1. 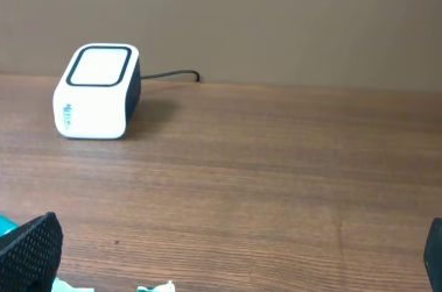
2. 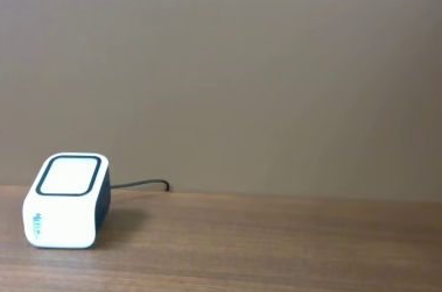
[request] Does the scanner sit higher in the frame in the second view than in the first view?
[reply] No.
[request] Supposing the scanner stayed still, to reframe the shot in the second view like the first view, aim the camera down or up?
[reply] Down.
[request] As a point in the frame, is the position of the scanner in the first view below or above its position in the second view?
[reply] Above.
